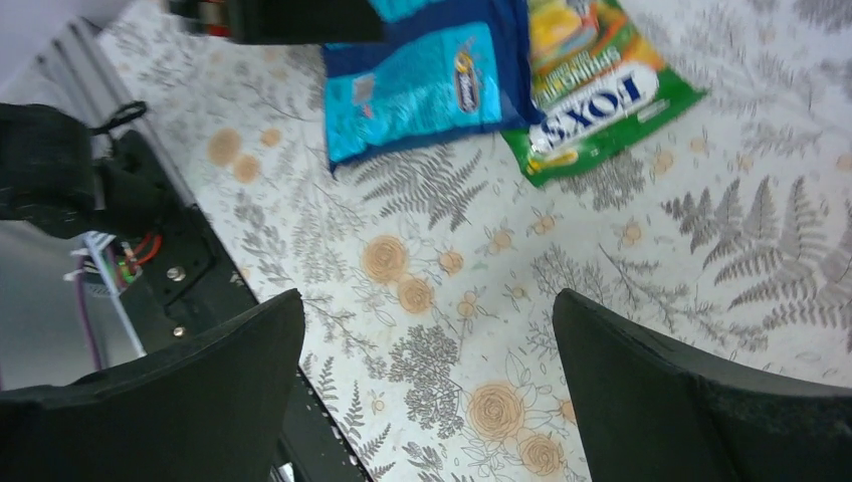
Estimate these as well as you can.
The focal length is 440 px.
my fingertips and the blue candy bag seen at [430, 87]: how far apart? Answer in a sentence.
It's 22.5 centimeters.
